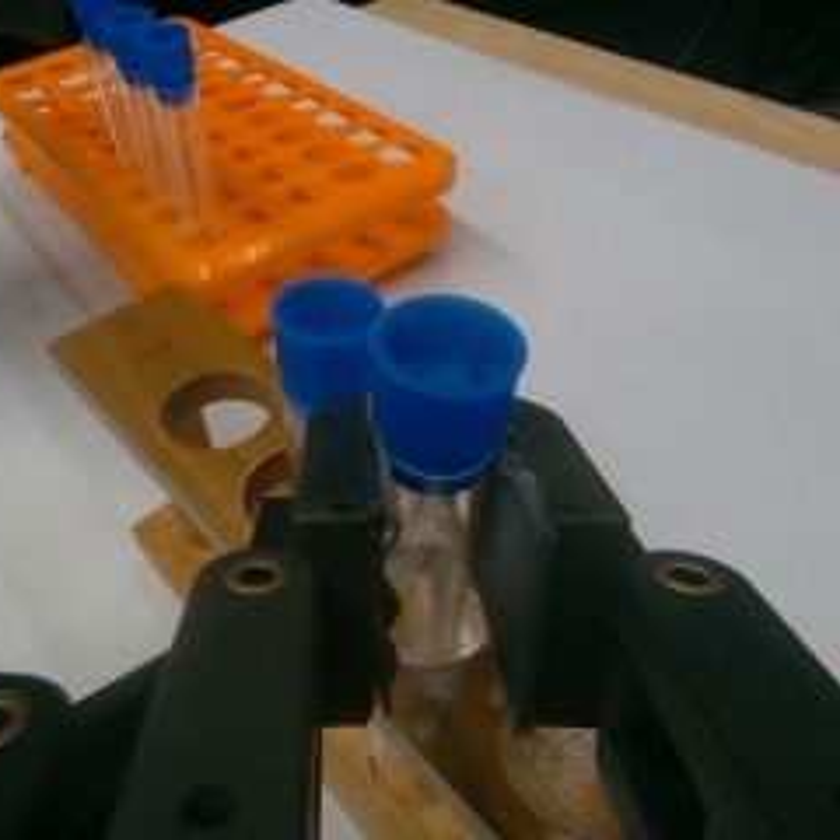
- If something struck the blue-capped tube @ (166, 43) on its left as seen in the photo, would the blue-capped tube move toward the edge or the middle of the frame?
= the middle
- If the camera's view of one object were obstructed by the other after lining them up, which would be getting obstructed, the blue-capped tube or the blue cap @ (449, 348)?
= the blue-capped tube
- If the arm adds an item to the left end of the row formed by the blue cap @ (449, 348) and the blue-capped tube, which one does it go next to, the blue-capped tube or the blue cap @ (449, 348)?
= the blue-capped tube
- Viewing this photo on a small screen that starts at the top and scrolls down, which of the blue-capped tube or the blue cap @ (449, 348) comes into view last?
= the blue cap
